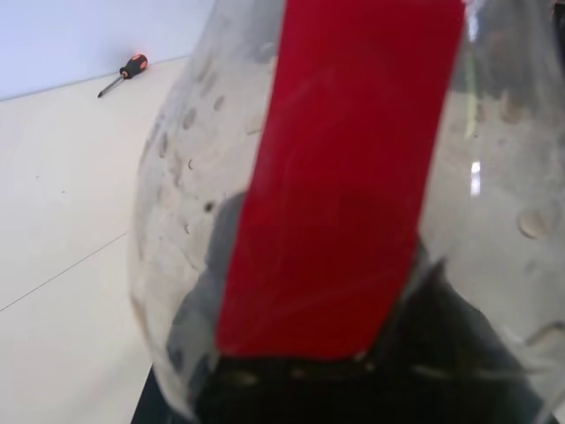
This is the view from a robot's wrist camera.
What's the distance to the point at x=39, y=292 from the camera position (m)? Digits only. 0.254
What's the depth to the point at x=182, y=256 (m)? Digits only. 0.186
What depth would a depth sensor at the camera report for the point at x=65, y=267 (m)? Digits only. 0.270
distance from camera to the point at x=528, y=307 (m)? Digits only. 0.134
hey which is further back, the point at x=131, y=64 or the point at x=487, y=268 point at x=131, y=64
how far apart the point at x=65, y=267 and the point at x=39, y=292
Use m. Digits only. 0.025
Along the viewing direction, how far away is the point at x=463, y=270 (m)? Digits only. 0.148
